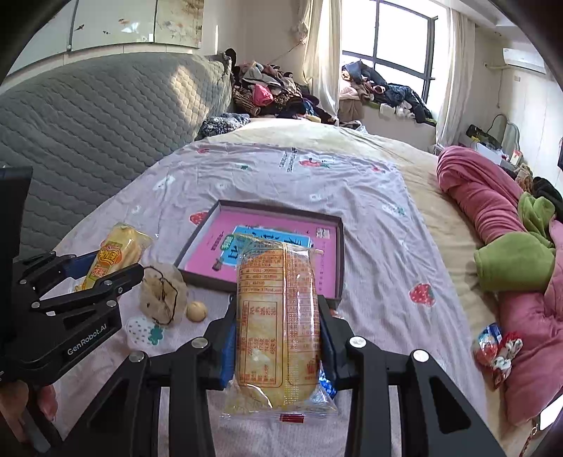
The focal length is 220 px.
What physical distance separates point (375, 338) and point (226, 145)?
90.7cm

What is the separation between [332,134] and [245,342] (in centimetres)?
138.8

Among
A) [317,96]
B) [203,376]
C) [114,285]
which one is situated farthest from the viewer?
[317,96]

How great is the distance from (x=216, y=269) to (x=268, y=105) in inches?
65.36

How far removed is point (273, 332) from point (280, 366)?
0.052 feet

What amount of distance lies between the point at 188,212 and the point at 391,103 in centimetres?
278.6

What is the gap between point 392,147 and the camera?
3.773 ft

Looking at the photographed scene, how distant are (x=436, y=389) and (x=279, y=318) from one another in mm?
73

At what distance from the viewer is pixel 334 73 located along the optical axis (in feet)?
5.892

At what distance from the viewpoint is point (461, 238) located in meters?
0.507

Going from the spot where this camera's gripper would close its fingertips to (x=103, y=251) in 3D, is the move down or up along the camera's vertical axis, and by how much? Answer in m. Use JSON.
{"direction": "up", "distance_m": 0.031}

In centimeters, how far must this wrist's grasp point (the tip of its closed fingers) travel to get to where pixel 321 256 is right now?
31.1

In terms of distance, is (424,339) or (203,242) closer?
(424,339)

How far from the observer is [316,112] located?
1.853 meters

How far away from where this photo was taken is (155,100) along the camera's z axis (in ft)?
2.372

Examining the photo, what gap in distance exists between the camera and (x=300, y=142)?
40.05 inches

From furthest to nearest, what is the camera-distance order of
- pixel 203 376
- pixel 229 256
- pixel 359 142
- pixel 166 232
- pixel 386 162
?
pixel 359 142
pixel 386 162
pixel 166 232
pixel 229 256
pixel 203 376

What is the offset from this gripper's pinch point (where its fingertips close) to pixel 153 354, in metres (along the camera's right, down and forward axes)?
(-0.192, 0.129, 0.128)

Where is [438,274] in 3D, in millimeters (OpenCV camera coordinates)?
(369, 66, 398)

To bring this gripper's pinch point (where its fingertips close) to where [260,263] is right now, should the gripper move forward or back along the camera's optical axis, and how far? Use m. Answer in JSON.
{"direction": "back", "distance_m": 0.019}

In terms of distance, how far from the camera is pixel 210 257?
418mm

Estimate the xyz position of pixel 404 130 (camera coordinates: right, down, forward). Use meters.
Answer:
(1.600, -1.478, 2.150)

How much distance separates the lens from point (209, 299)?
354 mm

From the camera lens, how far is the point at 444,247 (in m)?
0.475

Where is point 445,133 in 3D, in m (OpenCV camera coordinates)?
(2.095, -1.416, 1.840)

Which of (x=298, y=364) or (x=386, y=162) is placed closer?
(x=298, y=364)

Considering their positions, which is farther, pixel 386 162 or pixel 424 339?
pixel 386 162
